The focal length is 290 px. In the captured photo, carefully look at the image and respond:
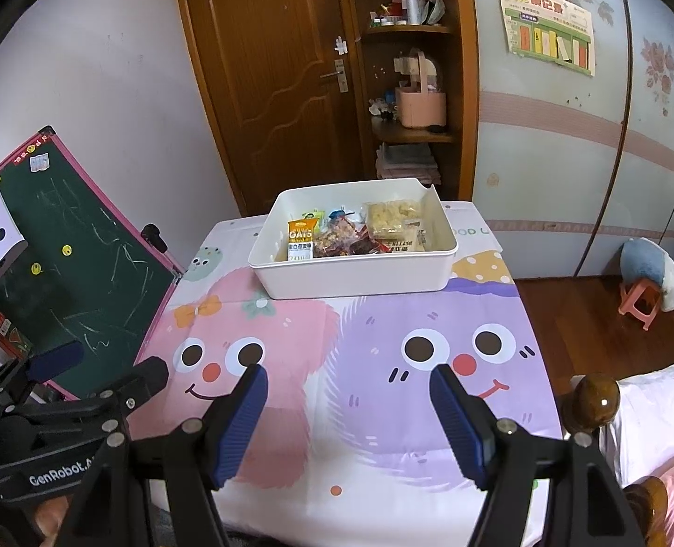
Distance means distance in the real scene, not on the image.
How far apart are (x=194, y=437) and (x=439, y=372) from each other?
3.69 inches

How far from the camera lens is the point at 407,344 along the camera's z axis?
377 mm

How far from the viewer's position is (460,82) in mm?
712

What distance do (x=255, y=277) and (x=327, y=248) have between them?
161mm

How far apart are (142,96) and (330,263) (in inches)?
48.76

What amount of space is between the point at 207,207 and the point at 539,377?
5.380 feet

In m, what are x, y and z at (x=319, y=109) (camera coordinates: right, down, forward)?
(-0.103, -0.905, 1.383)

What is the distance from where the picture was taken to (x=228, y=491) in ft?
0.833

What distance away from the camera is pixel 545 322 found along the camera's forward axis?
41.91 inches

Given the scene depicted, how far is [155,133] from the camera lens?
0.996m

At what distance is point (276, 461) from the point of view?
28.2 centimetres

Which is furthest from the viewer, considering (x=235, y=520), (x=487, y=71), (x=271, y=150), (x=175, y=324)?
(x=271, y=150)

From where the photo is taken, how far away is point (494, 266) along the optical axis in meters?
0.455

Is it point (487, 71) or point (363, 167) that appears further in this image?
point (363, 167)

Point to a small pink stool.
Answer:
[639,300]

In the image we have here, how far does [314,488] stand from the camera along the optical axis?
252 millimetres

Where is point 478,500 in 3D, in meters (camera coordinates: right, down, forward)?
(0.152, 0.244, 0.206)

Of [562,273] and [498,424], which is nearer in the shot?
[498,424]
